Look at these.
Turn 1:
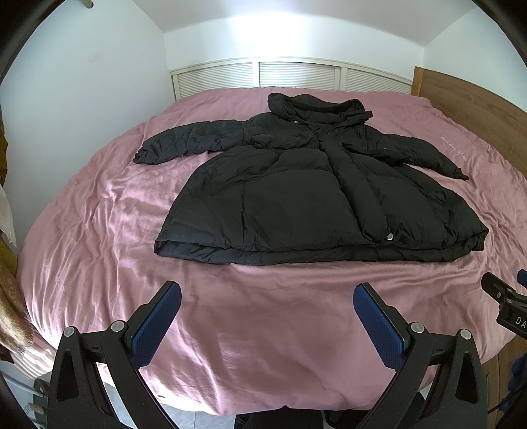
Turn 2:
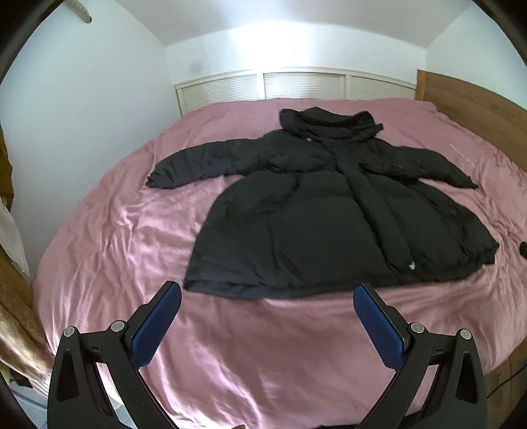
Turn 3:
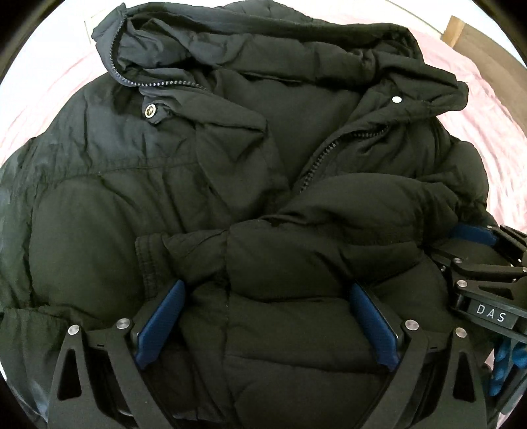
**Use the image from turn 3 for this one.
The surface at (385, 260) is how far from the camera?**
3.4 inches

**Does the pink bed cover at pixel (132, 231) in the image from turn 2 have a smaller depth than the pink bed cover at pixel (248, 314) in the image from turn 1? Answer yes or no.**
no

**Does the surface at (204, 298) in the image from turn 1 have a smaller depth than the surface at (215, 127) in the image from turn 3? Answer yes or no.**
no

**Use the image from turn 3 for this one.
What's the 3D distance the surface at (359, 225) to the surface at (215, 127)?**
3.8 inches

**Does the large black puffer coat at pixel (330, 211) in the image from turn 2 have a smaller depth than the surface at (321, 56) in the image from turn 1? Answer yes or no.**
yes

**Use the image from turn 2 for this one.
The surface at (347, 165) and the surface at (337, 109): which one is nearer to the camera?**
the surface at (347, 165)

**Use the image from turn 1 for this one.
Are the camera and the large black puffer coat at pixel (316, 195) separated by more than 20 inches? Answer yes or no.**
no

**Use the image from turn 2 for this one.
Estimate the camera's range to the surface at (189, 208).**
17.0 inches

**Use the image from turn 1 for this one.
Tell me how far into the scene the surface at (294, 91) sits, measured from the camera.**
44.5 inches

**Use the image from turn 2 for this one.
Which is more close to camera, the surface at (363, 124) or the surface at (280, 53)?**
the surface at (363, 124)

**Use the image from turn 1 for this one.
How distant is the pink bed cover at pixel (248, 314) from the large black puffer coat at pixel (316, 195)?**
7.4 inches

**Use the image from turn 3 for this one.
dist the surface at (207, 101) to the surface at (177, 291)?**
4.7 inches

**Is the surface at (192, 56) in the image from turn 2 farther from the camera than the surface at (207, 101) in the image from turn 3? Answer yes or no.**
yes

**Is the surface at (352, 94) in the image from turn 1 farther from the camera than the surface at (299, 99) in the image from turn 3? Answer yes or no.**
yes

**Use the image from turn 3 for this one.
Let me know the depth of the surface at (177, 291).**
3.6 inches

